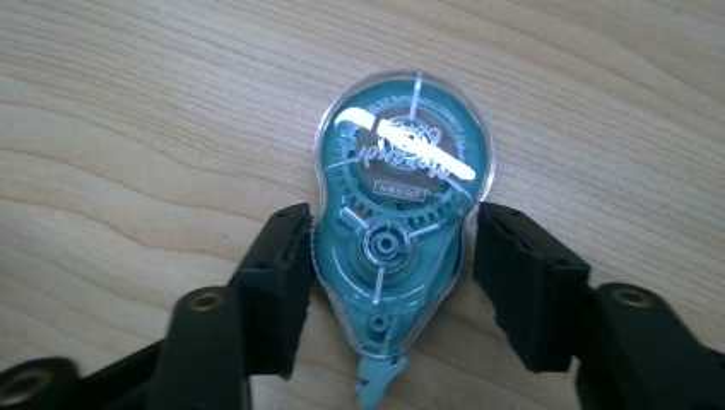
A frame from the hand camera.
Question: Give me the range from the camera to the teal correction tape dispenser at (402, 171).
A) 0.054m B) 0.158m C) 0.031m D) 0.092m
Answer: D

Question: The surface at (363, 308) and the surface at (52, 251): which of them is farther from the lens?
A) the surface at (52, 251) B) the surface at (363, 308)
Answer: A

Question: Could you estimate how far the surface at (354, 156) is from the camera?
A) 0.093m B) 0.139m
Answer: A

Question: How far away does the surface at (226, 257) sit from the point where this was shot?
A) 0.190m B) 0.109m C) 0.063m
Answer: B

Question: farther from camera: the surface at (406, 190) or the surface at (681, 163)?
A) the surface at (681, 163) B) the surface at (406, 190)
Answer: A

